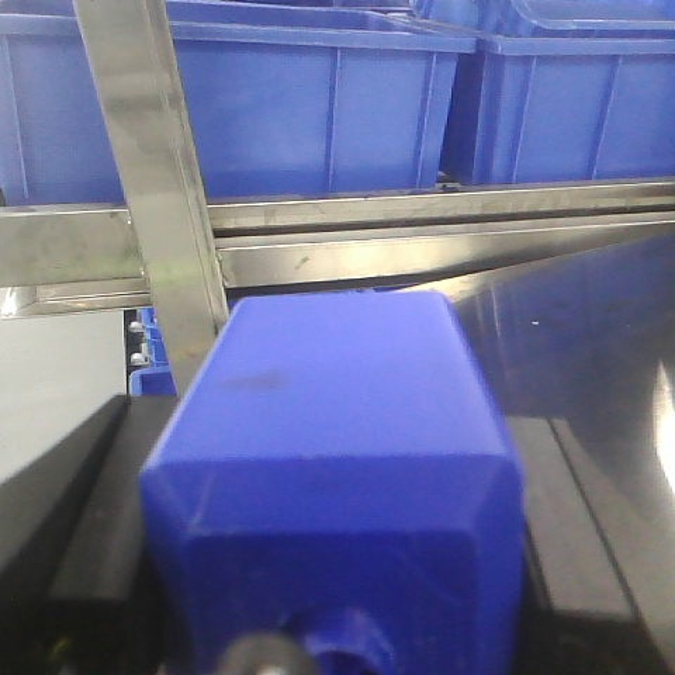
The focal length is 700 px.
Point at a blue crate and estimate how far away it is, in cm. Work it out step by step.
Location: (549, 108)
Endpoints: (589, 179), (591, 38)
Apparent span = sqrt((591 - 589)**2 + (179 - 38)**2) = 141 px
Real span ~ 14.5 cm
Depth = focal length * real span / apparent span = 700 * 14.5 / 141 = 72.0 cm
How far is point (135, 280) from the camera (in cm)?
63.7
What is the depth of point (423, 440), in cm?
7.7
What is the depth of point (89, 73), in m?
0.597
